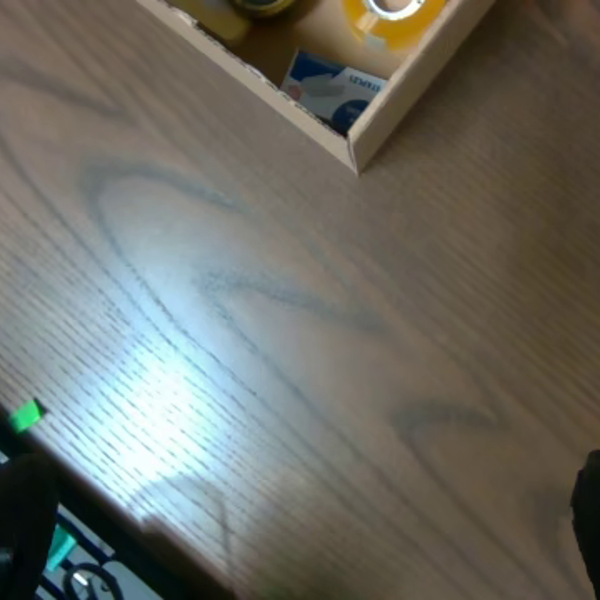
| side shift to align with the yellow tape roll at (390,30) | 0.042 m to the right. |
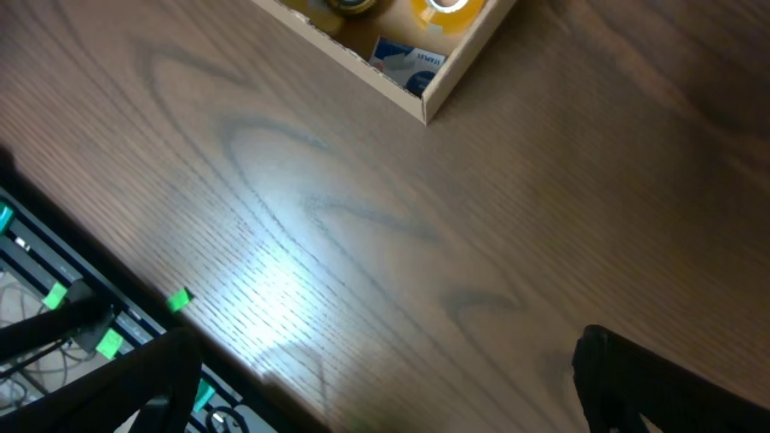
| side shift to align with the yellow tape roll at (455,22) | 0.051 m to the right. |
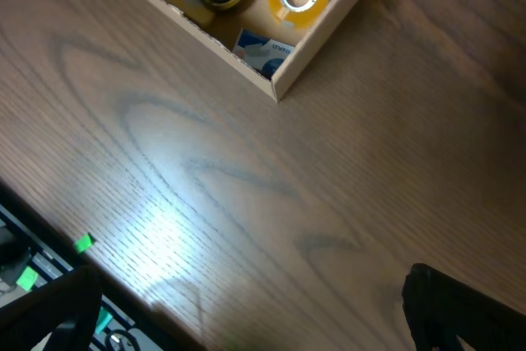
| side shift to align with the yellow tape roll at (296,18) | 0.042 m to the right. |
